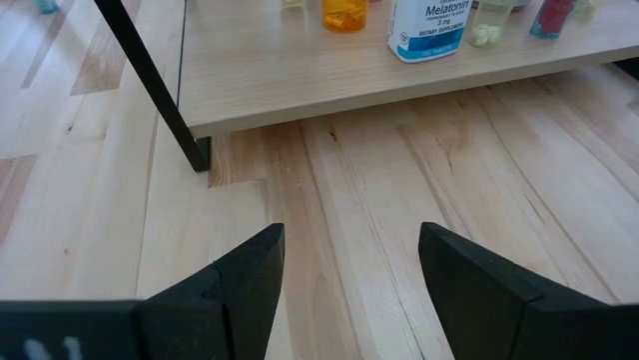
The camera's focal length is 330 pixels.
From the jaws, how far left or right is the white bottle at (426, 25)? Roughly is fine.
6cm to the right
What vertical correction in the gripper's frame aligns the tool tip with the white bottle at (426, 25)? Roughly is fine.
8cm up
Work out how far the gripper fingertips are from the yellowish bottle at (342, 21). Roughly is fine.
22cm
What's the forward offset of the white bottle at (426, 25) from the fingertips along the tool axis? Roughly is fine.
15cm
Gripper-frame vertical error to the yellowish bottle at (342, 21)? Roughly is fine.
8cm up
